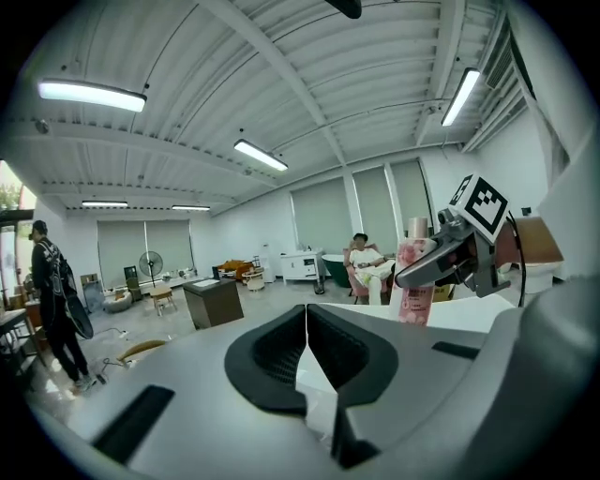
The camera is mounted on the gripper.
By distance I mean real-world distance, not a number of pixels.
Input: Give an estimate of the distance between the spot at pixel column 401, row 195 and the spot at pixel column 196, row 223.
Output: ~7.11 metres
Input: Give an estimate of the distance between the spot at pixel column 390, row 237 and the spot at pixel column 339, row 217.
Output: ~1.31 metres
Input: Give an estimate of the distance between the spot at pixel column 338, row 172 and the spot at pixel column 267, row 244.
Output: ~2.72 metres
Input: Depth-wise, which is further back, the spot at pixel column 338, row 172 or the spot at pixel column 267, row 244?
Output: The spot at pixel column 267, row 244
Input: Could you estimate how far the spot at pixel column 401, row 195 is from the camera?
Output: ~2.79 metres
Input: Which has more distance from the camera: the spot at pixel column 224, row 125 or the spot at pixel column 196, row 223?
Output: The spot at pixel column 196, row 223
